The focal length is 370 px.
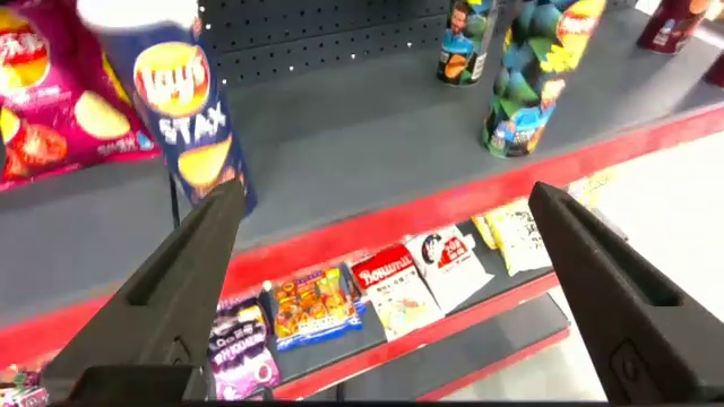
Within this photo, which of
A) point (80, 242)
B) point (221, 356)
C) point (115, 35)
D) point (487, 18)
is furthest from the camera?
point (221, 356)

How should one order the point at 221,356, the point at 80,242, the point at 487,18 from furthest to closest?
the point at 221,356
the point at 487,18
the point at 80,242

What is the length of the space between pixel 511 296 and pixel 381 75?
54.8 centimetres

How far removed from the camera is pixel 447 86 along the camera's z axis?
0.544m

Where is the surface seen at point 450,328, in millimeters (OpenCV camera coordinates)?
(178, 246, 774)

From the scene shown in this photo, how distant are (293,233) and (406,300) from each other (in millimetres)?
441

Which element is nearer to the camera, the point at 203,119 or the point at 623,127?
the point at 203,119

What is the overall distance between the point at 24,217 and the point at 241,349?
1.341ft

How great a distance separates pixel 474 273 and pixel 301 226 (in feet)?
1.756

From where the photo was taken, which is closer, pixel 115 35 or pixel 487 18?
pixel 115 35

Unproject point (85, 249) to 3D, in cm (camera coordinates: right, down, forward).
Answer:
(-27.5, 3.8, 36.1)

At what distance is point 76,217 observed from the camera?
391mm

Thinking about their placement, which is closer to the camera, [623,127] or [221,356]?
[623,127]

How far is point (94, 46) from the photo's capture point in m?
0.389

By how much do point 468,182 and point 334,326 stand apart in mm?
421

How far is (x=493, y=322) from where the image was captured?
3.879ft

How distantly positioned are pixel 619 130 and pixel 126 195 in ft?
1.929

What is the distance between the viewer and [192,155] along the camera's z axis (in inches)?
11.67

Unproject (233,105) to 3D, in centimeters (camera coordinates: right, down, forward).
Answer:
(-18.3, -14.5, 51.4)

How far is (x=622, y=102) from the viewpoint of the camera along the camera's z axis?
0.505 metres

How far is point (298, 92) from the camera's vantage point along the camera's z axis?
0.537m

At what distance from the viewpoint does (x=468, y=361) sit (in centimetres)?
110.6

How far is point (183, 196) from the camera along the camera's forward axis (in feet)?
1.341
